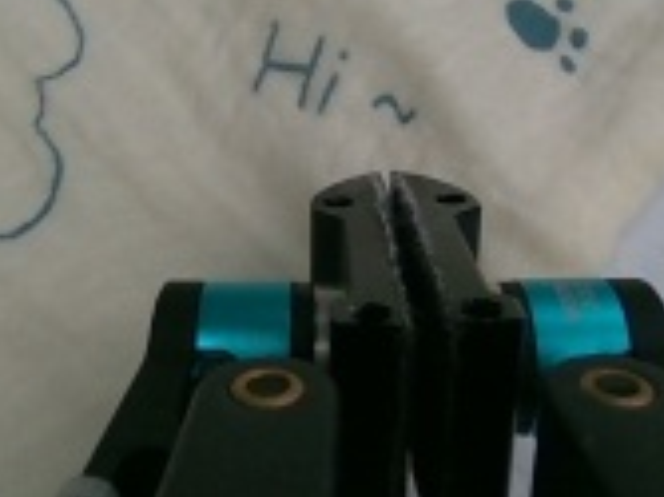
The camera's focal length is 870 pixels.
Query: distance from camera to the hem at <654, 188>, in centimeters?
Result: About 13.0 cm.
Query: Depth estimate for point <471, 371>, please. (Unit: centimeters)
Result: It's 7.4 cm away.
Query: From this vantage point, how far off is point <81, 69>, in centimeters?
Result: Maybe 12.3 cm.
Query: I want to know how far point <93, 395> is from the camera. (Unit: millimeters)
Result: 104 mm.
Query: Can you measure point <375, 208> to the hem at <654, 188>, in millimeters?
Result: 56 mm
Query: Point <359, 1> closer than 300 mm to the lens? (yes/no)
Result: Yes.
